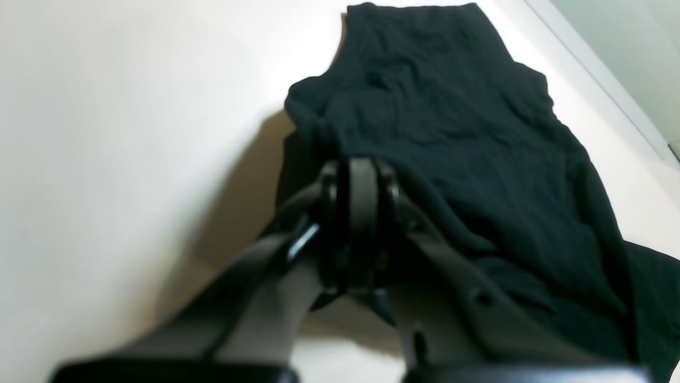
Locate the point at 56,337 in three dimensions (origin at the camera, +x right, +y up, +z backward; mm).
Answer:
(-152, -78, -167)

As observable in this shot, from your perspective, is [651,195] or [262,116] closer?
[262,116]

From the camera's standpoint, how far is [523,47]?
1.510 feet

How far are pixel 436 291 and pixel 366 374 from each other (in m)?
0.192

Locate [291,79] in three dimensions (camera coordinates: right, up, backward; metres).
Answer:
(-0.043, 0.099, -0.279)

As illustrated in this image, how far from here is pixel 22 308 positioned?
0.544 feet

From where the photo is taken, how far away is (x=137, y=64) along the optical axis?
23.1 cm

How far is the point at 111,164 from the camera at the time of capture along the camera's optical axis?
204mm

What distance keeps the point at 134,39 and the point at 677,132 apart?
865mm

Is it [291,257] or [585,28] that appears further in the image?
[585,28]

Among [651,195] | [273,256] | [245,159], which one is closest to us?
[273,256]

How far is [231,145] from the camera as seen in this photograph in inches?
9.38

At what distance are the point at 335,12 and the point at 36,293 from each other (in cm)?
32.7

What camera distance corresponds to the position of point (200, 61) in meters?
0.251

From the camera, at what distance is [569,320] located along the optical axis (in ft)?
0.905

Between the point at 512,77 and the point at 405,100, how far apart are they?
0.159 meters

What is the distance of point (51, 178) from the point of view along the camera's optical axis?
0.622ft

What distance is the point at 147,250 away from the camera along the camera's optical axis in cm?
19.6

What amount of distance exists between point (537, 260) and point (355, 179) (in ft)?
0.806

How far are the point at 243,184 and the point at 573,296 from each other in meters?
0.313

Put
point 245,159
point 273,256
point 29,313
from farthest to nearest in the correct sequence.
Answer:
point 245,159, point 29,313, point 273,256

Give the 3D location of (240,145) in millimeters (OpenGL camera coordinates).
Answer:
(-75, 35, -241)

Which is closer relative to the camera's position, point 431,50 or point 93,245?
point 93,245
